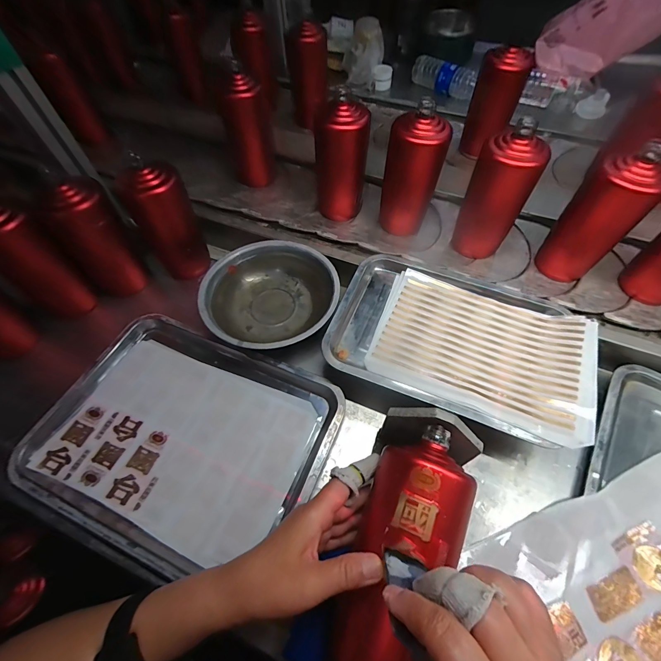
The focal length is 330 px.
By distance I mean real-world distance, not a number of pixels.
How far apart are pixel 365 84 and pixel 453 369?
2.885ft

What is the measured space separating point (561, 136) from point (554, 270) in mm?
449

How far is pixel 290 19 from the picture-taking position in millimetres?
866

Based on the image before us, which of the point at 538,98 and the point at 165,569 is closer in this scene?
the point at 165,569

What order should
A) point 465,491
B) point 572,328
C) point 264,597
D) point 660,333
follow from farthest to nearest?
point 660,333 → point 572,328 → point 465,491 → point 264,597

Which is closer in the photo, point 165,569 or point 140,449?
point 165,569

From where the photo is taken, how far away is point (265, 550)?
10.23 inches

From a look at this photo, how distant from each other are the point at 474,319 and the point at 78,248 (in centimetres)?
62.6

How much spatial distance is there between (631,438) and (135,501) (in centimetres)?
60.4

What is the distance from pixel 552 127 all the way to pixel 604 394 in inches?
25.43

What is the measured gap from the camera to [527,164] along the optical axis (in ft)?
1.394

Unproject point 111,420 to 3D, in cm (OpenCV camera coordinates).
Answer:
(-28.3, 11.6, 42.6)

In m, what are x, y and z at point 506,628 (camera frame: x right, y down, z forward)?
(0.093, 0.157, 0.173)

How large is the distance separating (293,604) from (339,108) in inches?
22.50

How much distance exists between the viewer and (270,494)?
381 mm

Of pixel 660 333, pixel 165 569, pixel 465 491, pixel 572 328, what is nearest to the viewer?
pixel 465 491

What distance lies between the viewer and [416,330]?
1.476 ft

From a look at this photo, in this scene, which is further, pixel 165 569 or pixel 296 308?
pixel 296 308

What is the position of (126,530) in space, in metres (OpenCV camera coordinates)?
(-0.225, 0.220, 0.363)

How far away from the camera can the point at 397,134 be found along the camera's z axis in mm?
476

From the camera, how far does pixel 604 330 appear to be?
0.486 m

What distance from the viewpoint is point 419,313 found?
46.3 cm

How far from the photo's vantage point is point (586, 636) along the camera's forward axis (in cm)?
30.6
